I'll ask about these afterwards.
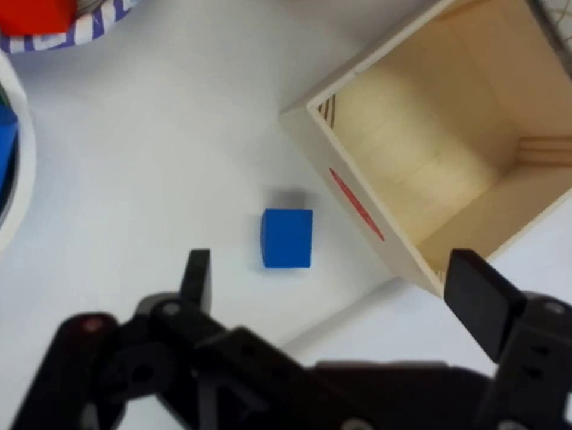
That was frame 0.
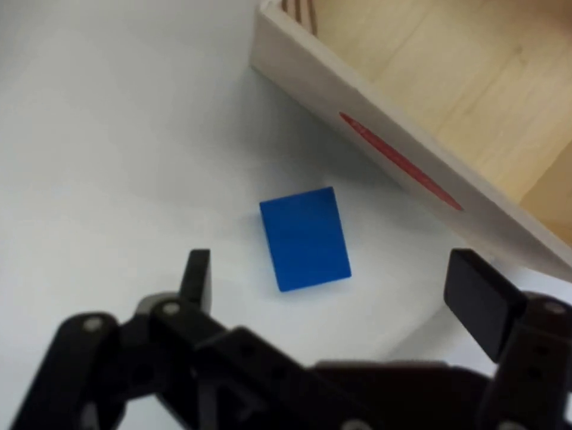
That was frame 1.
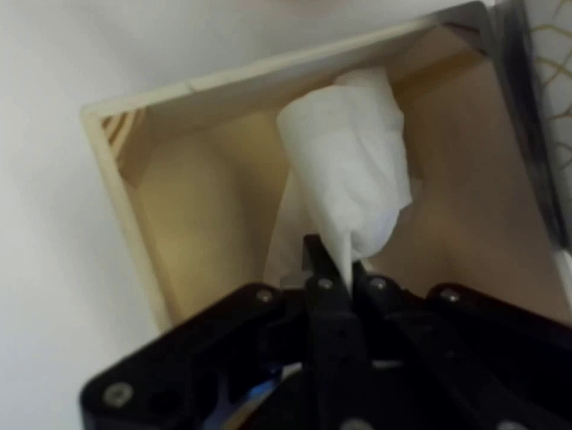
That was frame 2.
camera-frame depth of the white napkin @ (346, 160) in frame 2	6 in
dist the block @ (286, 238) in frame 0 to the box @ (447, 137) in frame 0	5 in
